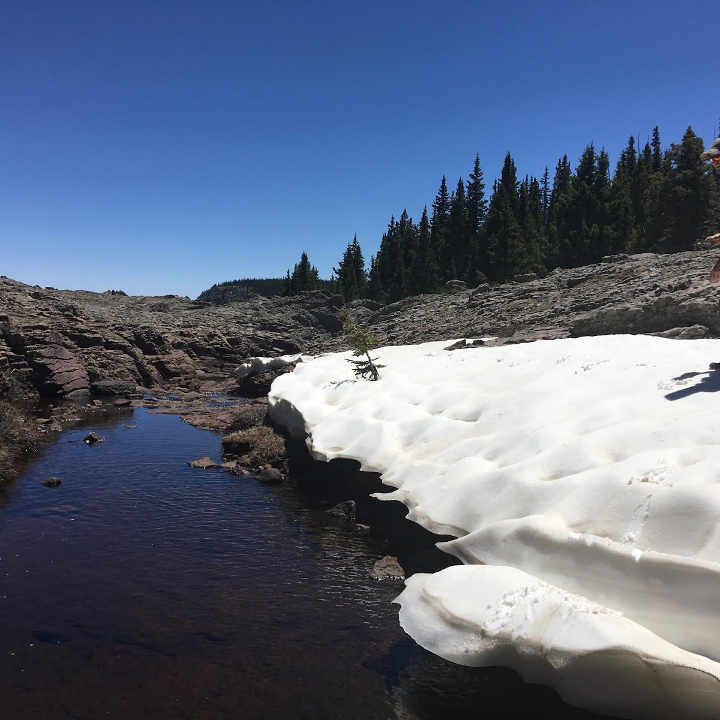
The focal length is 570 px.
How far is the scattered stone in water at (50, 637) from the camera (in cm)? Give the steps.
Edges: (31, 635), (69, 639)
Real size ≈ 36.6 cm
Size in pixels = √((69 − 31)² + (639 − 635)²) = 38 px
Depth = focal length × real size ÷ size in pixels = 570 × 36.6 ÷ 38 = 549.0 cm
